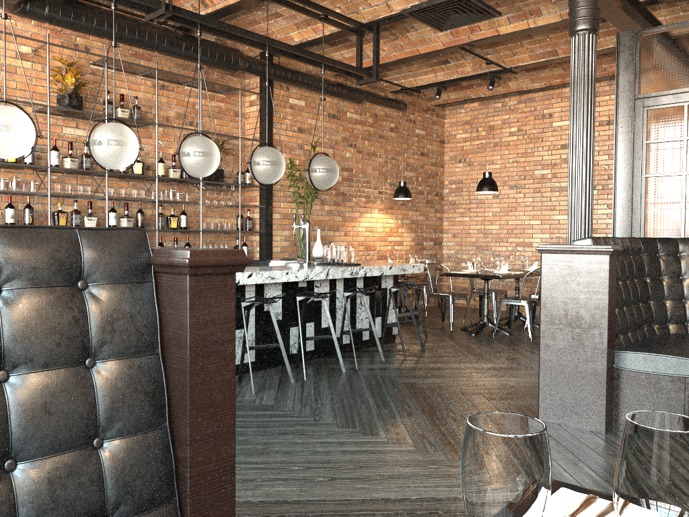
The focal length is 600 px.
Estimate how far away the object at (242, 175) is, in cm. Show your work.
Edge pixels: (240, 166), (240, 184)
True size ≈ 21.9 cm
Size in the image = 184 - 166 = 18 px
Depth = focal length · true size / size in the image = 600 · 21.9 / 18 = 730.0 cm
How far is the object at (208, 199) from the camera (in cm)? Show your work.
Edge pixels: (210, 188), (206, 207)
True size ≈ 22.9 cm
Size in the image = √((210 - 206)² + (207 - 188)²) = 19 px
Depth = focal length · true size / size in the image = 600 · 22.9 / 19 = 723.2 cm
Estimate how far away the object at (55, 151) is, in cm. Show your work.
Edge pixels: (55, 138), (55, 167)
True size ≈ 27.9 cm
Size in the image = 167 - 138 = 29 px
Depth = focal length · true size / size in the image = 600 · 27.9 / 29 = 577.2 cm
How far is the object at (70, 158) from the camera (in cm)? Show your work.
Edge pixels: (71, 141), (69, 168)
True size ≈ 26.8 cm
Size in the image = √((71 - 69)² + (168 - 141)²) = 27 px
Depth = focal length · true size / size in the image = 600 · 26.8 / 27 = 595.6 cm
